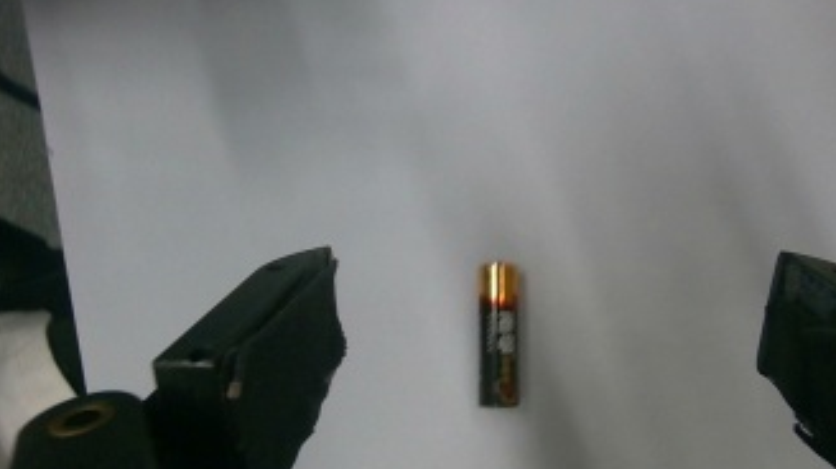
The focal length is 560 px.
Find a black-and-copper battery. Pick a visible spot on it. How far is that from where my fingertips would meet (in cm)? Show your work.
Where the fingertips would meet: at (537, 284), depth ≈ 11.2 cm
Black-and-copper battery: at (500, 279), depth ≈ 19.4 cm
Ahead = object depth − fingertip depth = 19.4 − 11.2 = 8.2 cm
Right of the fingertips ≈ -0.6 cm
Down from the fingertips ≈ 0.3 cm
Distance = √(ahead² + right² + down²) = √(8.2² + (-0.6)² + 0.3²) = 8.2 cm
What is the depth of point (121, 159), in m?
0.22
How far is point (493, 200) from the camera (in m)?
0.21
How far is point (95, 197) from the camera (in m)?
0.21
